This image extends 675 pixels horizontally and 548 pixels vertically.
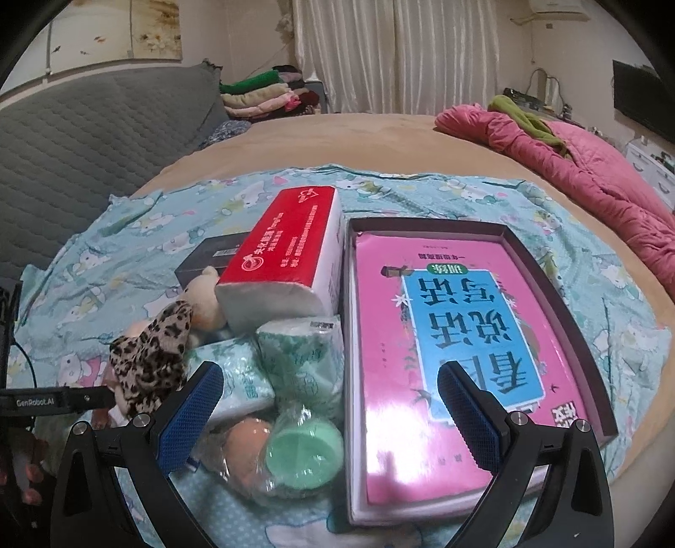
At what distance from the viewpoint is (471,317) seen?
0.223 metres

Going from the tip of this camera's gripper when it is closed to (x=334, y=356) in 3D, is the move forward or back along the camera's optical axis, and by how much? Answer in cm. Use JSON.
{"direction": "forward", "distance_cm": 2.4}

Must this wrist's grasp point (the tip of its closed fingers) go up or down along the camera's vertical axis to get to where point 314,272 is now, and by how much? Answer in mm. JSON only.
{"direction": "up", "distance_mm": 47}

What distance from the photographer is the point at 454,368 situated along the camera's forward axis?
9.5 cm

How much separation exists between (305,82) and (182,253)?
8.205 ft

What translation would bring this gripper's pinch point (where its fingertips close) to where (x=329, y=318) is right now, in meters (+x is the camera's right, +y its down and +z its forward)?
(-0.003, -0.018, 0.030)

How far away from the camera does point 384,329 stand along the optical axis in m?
0.223

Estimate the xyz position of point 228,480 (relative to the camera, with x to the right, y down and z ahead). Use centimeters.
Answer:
(-6.4, 11.8, 11.9)

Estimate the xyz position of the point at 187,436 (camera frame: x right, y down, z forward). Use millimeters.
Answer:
(-50, 51, 69)

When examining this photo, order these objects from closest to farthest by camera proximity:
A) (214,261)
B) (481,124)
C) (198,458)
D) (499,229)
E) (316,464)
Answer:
(316,464) < (198,458) < (214,261) < (499,229) < (481,124)

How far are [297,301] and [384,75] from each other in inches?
112.94

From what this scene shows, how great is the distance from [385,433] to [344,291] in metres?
0.120

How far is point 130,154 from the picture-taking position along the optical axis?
0.653 meters

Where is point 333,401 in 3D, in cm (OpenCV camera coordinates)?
(0.0, 7.2, 15.4)

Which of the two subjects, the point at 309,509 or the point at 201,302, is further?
the point at 201,302

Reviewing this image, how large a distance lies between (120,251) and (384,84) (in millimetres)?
2771

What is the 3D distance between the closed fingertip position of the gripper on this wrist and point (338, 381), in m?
0.035

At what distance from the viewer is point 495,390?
168 mm

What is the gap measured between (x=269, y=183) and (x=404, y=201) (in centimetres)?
27.9

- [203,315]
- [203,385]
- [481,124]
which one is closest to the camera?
[203,385]

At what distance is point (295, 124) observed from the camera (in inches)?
45.43

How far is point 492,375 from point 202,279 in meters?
0.252

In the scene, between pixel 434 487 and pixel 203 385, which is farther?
pixel 434 487

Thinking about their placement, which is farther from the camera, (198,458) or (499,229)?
(499,229)

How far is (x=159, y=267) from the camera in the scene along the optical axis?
33.0cm

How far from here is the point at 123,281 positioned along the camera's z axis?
0.312 m

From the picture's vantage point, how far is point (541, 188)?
0.494 metres
